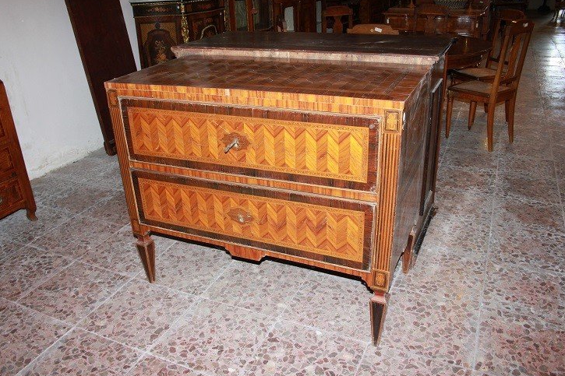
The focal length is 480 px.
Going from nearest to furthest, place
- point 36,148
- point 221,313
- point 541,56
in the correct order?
point 221,313, point 36,148, point 541,56

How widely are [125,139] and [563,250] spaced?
2.28 meters

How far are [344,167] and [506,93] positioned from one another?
2760 millimetres

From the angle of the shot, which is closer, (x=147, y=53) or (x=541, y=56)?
(x=147, y=53)

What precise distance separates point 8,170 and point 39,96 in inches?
42.8

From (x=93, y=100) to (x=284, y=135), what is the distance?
2.82 meters

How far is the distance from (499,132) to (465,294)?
2489 mm

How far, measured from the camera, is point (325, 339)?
78.5 inches

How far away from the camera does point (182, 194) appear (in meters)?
2.00

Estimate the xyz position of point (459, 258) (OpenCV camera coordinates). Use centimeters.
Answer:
(92, 37, 250)

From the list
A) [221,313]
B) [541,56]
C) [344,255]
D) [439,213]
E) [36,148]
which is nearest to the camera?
[344,255]

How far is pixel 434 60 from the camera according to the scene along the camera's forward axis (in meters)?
1.92

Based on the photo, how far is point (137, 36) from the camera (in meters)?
4.37

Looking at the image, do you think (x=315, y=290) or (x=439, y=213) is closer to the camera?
(x=315, y=290)

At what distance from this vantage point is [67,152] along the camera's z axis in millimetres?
3980

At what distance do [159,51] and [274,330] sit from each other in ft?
10.1

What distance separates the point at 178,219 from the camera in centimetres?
207

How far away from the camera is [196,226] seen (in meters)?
2.05

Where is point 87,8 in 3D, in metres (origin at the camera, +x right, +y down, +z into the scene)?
(-1.57, -1.45, 3.83)

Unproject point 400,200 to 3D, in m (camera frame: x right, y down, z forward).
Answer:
(0.43, 0.05, 1.75)

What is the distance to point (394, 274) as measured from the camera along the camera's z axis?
2410 mm

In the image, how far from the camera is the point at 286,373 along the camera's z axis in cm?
183

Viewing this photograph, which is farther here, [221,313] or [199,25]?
[199,25]
